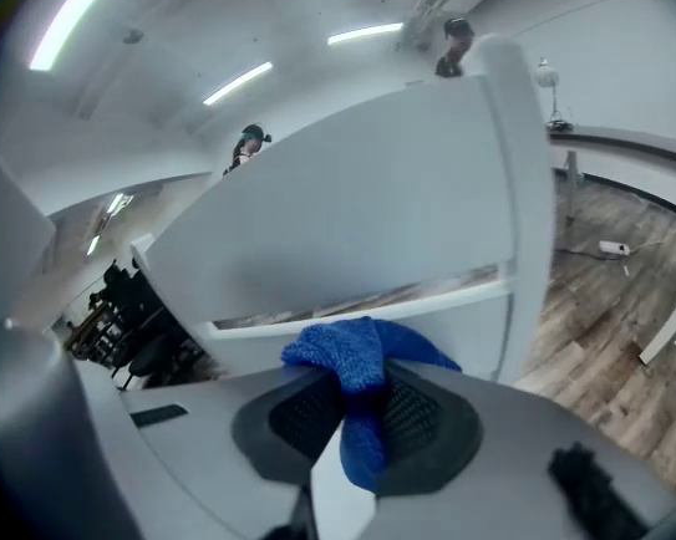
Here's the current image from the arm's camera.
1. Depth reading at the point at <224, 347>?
0.193m.
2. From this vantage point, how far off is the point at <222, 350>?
0.197m.
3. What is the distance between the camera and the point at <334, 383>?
0.083m.
